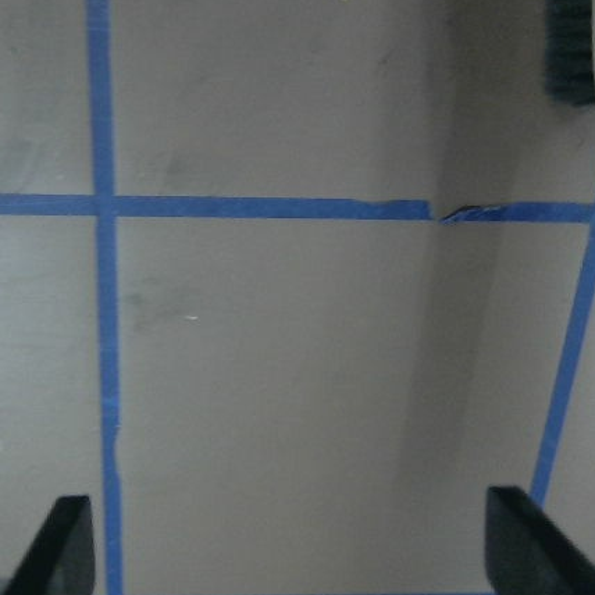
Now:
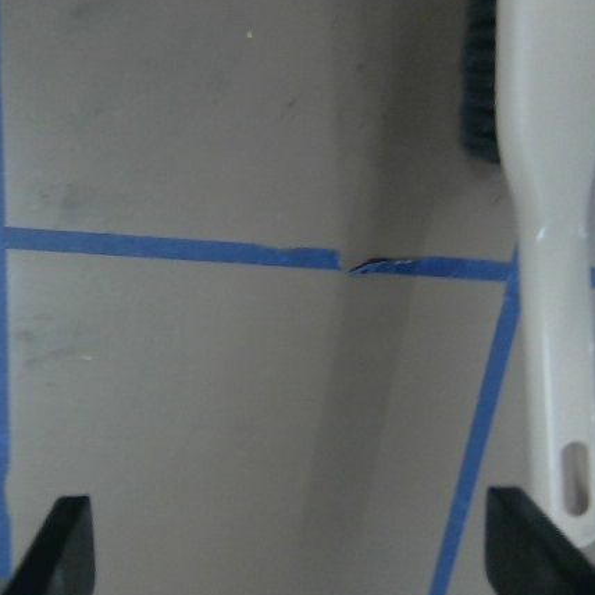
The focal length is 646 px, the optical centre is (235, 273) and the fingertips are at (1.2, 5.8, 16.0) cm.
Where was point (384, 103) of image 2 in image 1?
[471, 55]
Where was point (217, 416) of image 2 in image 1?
[315, 368]
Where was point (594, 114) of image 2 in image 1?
out of view
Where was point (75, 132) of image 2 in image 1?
[180, 101]
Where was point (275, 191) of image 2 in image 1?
[370, 146]
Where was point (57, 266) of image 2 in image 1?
[164, 230]
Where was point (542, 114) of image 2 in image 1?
out of view
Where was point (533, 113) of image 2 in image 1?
out of view
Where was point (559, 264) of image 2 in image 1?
out of view
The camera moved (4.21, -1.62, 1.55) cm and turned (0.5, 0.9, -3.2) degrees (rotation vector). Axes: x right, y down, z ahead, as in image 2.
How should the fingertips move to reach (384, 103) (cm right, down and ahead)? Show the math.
Same point in image 1: (471, 55)
Lens distortion: small
Corrected for the turn = (471, 55) rotated by (-0.5, -0.9, 3.2) degrees = (470, 76)
Parallax in x = 470 − 384 = 86 px
Pixels from centre = 470 − 235 = 235 px
Depth = (focal length × move right − pixels from centre × move ahead) ÷ parallax = (646 × 4.21 − 235 × 1.55) ÷ 86 = (2719.66 − 364.25) ÷ 86 = 2355.41 ÷ 86 = 27.4 cm
Right of the camera = (x − centre x) × depth ÷ focal length = (384 − 235) × 27.4 ÷ 646 = 6.3 cm
Down from the camera = (y − centre y) × depth ÷ focal length = (103 − 273) × 27.4 ÷ 646 = -7.2 cm
From the fingertips = (right, down, depth) − fingertips = (6.3, -7.2, 27.4) − (1.2, 5.8, 16.0) = (5.1, -13.0, 11.4) cm
Is that point where the fingertips would close? no
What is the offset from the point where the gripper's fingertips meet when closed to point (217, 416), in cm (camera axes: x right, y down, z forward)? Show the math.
Same point in image 1: (315, 368)
Lens distortion: small
Corrected for the turn = (315, 368) rotated by (-0.5, -0.9, 3.2) degrees = (299, 378)
Parallax in x = 299 − 217 = 82 px
Pixels from centre = 299 − 235 = 64 px
Depth = (focal length × move right − pixels from centre × move ahead) ÷ parallax = (646 × 4.21 − 64 × 1.55) ÷ 82 = (2719.66 − 99.2) ÷ 82 = 2620.46 ÷ 82 = 32.0 cm
Right of the camera = (x − centre x) × depth ÷ focal length = (217 − 235) × 32.0 ÷ 646 = -0.9 cm
Down from the camera = (y − centre y) × depth ÷ focal length = (416 − 273) × 32.0 ÷ 646 = 7.1 cm
From the fingertips = (right, down, depth) − fingertips = (-0.9, 7.1, 32.0) − (1.2, 5.8, 16.0) = (-2.1, 1.3, 16.0) cm
Is that point where the fingertips would close? no
